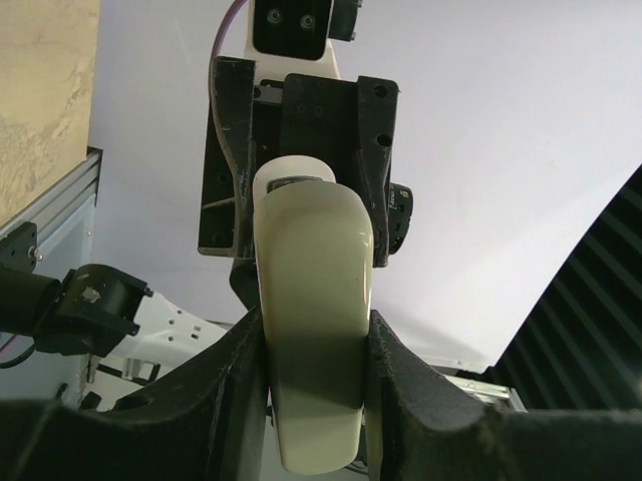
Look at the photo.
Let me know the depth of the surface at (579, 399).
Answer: Its depth is about 2396 millimeters.
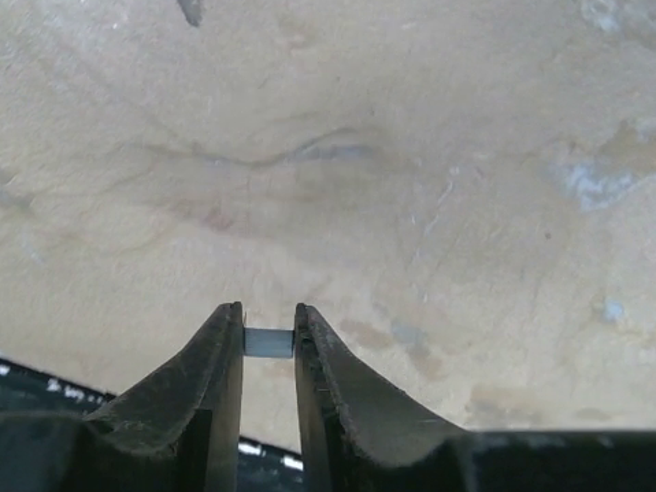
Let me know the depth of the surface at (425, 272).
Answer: Its depth is about 177 millimeters.
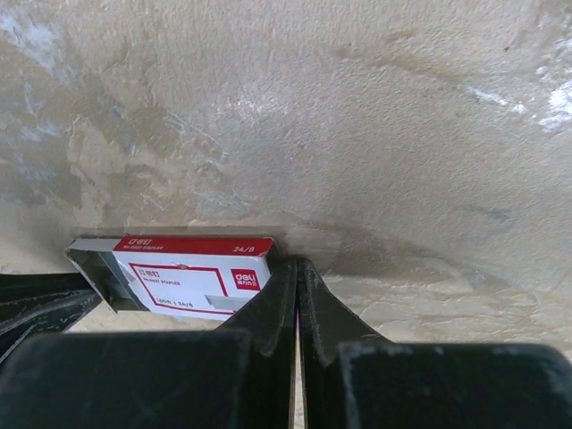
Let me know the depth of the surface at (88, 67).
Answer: Its depth is about 123 millimeters.
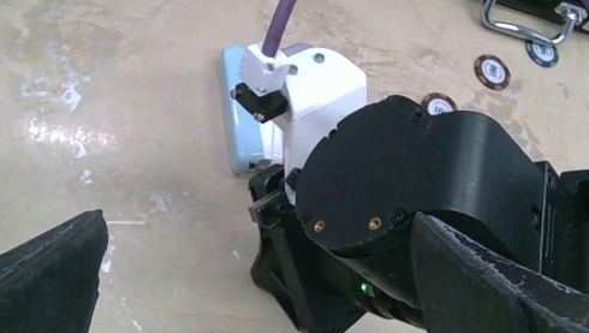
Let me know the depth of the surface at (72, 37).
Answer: Its depth is about 399 millimeters.
